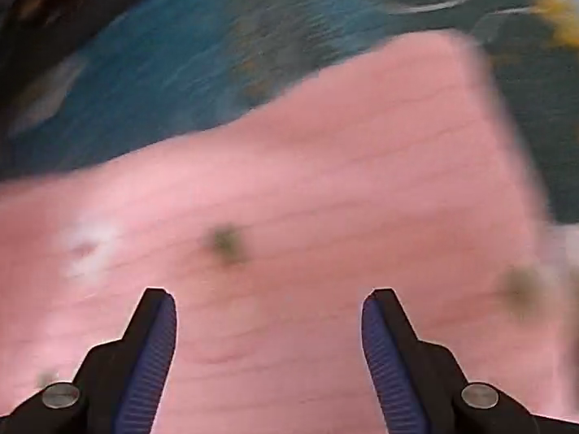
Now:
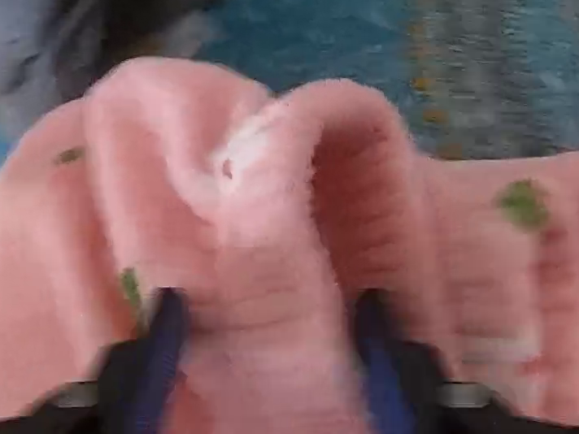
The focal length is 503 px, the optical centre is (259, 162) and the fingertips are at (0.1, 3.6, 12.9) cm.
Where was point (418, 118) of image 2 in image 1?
[242, 96]
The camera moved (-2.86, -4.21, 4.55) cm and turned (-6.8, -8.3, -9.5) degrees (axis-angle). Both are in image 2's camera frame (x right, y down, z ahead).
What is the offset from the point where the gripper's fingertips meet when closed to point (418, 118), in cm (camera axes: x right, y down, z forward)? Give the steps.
Same point in image 1: (242, 96)
Lens distortion: small
Corrected for the turn = (242, 96) rotated by (6.8, 8.3, 9.5) degrees = (332, 38)
Shift in x = 332 − 418 = -86 px
Pixels from centre = 332 − 259 = 73 px
Depth = (focal length × move right − pixels from centre × move ahead) ÷ shift = (503 × (-2.86) − 73 × 4.55) ÷ (-86) = (-1438.58 − 332.15) ÷ (-86) = -1770.73 ÷ (-86) = 20.6 cm
Right of the camera ≈ 6.8 cm
Down from the camera ≈ -1.9 cm
From the fingertips = (right, down, depth) − fingertips = (6.8, -1.9, 20.6) − (0.1, 3.6, 12.9) = (6.7, -5.5, 7.7) cm
Between the fingers? no
